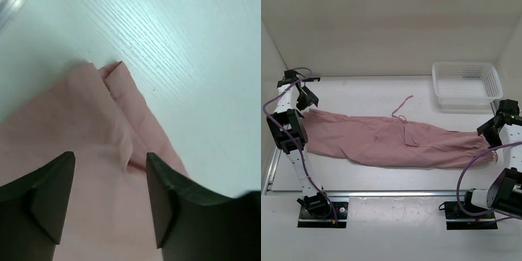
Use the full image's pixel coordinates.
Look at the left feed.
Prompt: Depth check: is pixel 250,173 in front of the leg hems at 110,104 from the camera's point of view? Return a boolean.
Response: false

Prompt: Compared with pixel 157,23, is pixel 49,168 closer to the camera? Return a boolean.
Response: true

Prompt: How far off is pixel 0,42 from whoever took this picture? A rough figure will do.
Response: approx. 20 centimetres

